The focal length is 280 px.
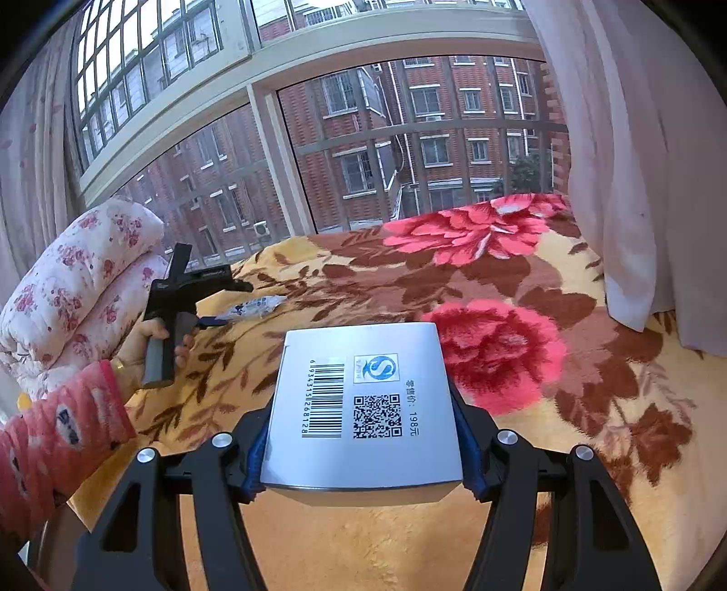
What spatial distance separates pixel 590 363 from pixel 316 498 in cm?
30.4

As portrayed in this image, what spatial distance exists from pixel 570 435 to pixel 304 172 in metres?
0.686

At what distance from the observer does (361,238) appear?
1.897 feet

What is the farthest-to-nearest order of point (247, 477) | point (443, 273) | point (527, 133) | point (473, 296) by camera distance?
point (527, 133), point (443, 273), point (473, 296), point (247, 477)

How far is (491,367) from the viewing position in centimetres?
26.8

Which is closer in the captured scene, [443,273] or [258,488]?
[258,488]

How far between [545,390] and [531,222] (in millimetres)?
372

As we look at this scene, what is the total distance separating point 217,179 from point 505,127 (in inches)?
30.63

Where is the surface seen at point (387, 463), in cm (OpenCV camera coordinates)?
(0.6, 4.2, 7.1)

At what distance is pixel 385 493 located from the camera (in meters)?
0.071

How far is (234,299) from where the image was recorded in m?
0.502

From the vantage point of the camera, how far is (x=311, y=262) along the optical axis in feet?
1.780

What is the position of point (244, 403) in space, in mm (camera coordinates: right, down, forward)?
(-147, 105, 303)

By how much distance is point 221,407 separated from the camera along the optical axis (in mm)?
303

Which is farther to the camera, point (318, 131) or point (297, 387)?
point (318, 131)

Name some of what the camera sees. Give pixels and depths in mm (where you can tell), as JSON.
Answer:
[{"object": "window", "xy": [364, 137]}, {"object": "folded pink floral quilt", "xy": [77, 282]}, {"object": "blanket", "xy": [653, 443]}, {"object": "flat grey box", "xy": [364, 455], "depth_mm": 74}, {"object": "red patterned sleeve", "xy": [59, 432]}, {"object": "pale curtain", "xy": [636, 182]}]

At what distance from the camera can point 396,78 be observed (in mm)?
457

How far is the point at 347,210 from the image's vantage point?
661 mm
